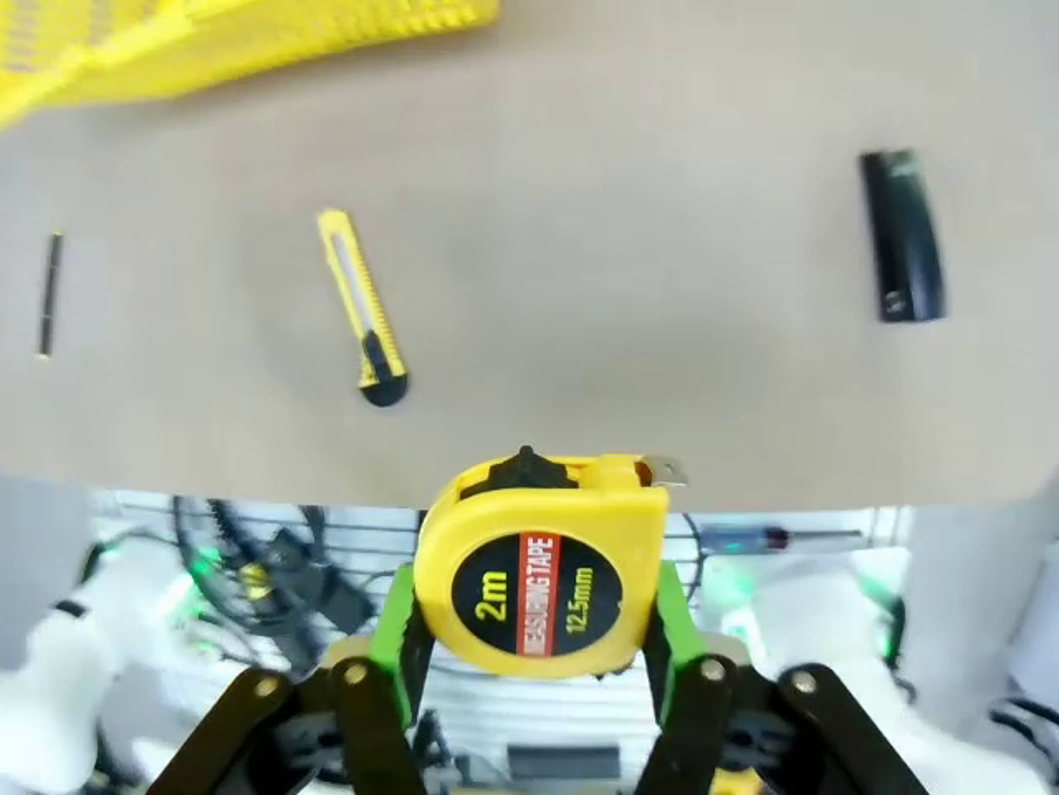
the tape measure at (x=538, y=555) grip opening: 0.049 m
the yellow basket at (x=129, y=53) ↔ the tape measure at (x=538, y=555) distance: 0.294 m
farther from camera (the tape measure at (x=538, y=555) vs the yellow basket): The yellow basket
